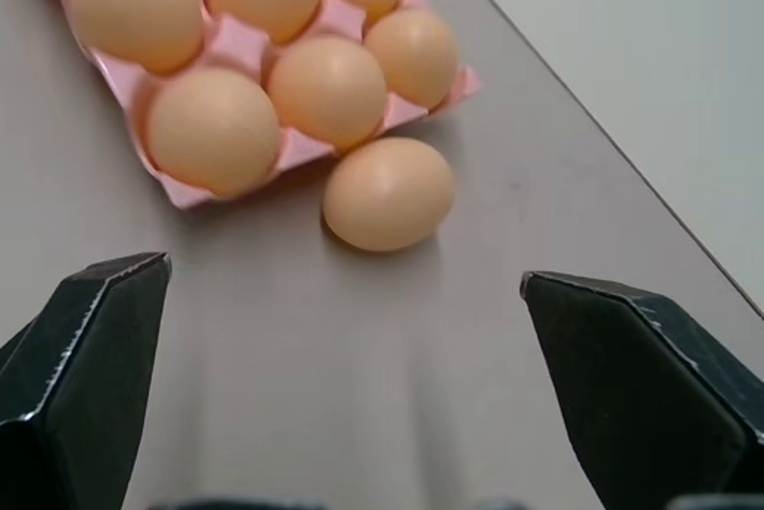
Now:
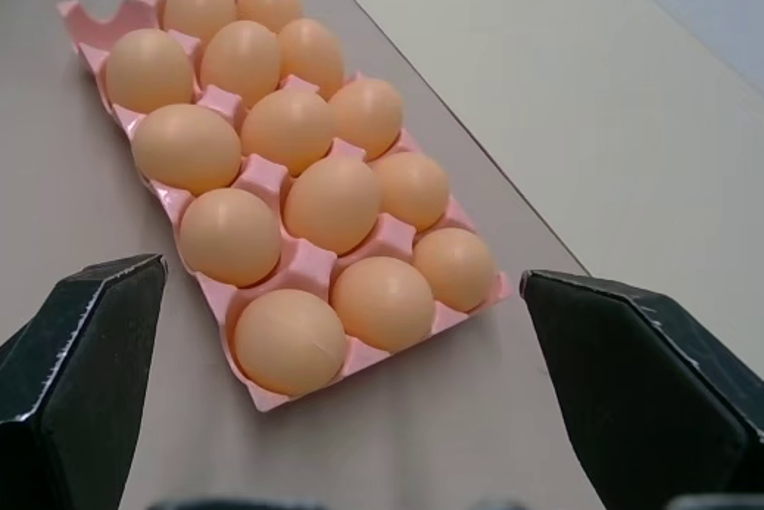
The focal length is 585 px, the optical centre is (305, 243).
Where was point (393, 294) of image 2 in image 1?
[337, 75]
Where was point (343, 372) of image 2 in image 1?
[279, 165]
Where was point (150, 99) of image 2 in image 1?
out of view
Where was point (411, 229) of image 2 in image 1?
[361, 12]
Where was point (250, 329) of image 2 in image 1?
[163, 116]
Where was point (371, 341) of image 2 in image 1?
[312, 131]
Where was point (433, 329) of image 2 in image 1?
[386, 122]
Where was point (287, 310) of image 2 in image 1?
[206, 89]
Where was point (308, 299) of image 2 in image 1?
[232, 76]
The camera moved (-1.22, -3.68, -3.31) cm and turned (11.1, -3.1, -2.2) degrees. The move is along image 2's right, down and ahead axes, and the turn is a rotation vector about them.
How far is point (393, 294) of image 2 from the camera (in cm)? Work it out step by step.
In image 1: (337, 75)
Lens distortion: small
Without the rotation = (337, 75) rotated by (-11.1, 3.1, 2.2) degrees = (371, 194)
Parallax in y = 194 − 294 = -100 px
Pixels from centre = 194 − 243 = -49 px
Depth = (focal length × move down − pixels from centre × move ahead) ÷ parallax = (585 × (-3.68) − (-49) × (-3.31)) ÷ (-100) = (-2152.8 − 162.19) ÷ (-100) = -2314.99 ÷ (-100) = 23.1 cm
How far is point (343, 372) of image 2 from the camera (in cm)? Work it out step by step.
In image 1: (279, 165)
Lens distortion: small
Without the rotation = (279, 165) rotated by (-11.1, 3.1, 2.2) degrees = (312, 279)
Parallax in y = 279 − 372 = -93 px
Pixels from centre = 279 − 243 = 36 px
Depth = (focal length × move down − pixels from centre × move ahead) ÷ parallax = (585 × (-3.68) − 36 × (-3.31)) ÷ (-93) = (-2152.8 − (-119.16)) ÷ (-93) = -2033.64 ÷ (-93) = 21.9 cm
